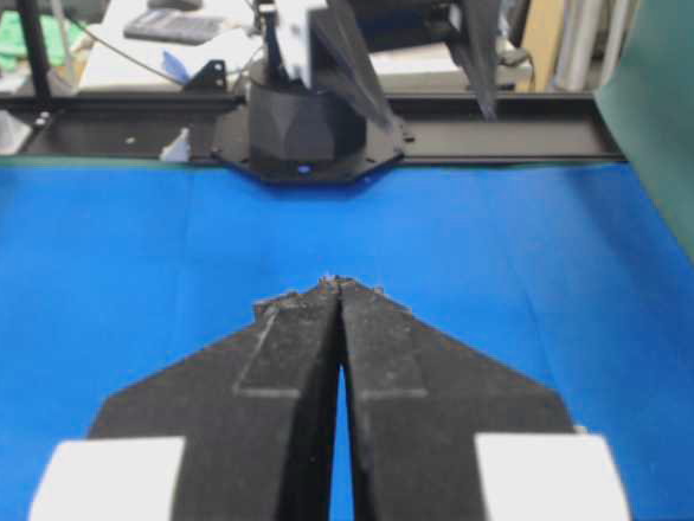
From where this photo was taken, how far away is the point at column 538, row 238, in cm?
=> 71
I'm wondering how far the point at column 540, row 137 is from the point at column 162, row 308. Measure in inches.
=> 20
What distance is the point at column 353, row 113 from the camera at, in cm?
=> 78
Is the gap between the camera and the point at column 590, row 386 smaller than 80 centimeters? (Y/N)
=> Y.
